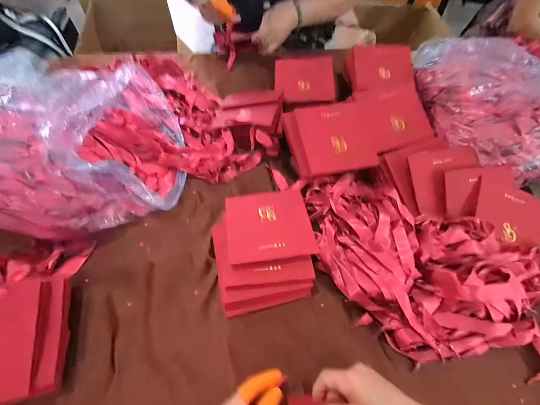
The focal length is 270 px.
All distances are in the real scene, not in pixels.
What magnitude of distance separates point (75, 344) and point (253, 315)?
0.255 meters

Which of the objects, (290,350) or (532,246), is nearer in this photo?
(290,350)

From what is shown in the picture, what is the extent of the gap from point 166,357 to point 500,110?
2.282 ft

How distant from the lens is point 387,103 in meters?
0.562

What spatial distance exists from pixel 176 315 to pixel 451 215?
500 mm

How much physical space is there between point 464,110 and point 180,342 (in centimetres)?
65.4

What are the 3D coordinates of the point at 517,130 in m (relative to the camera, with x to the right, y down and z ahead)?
(0.451, -0.130, 0.488)

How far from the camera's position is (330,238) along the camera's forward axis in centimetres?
44.0

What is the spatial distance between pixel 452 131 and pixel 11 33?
1333 millimetres

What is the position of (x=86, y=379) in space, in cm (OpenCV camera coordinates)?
(-24.9, 23.9, 36.3)

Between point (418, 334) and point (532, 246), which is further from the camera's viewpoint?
point (532, 246)

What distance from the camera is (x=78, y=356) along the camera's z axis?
37.5cm

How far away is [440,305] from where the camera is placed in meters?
0.404

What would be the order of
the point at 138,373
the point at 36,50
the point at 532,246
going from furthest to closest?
the point at 36,50
the point at 532,246
the point at 138,373

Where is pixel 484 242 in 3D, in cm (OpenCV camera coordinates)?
(35.7, 6.7, 44.5)

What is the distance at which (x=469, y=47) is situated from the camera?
67.4cm

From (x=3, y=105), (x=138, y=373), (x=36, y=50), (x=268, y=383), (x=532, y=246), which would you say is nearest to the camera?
(x=268, y=383)

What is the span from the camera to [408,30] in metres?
1.237

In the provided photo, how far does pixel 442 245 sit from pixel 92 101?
1.890 feet

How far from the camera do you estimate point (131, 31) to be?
122.8 cm

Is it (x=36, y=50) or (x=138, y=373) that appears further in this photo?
(x=36, y=50)

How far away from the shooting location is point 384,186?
523 mm

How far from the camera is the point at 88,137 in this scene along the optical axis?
45.0 centimetres
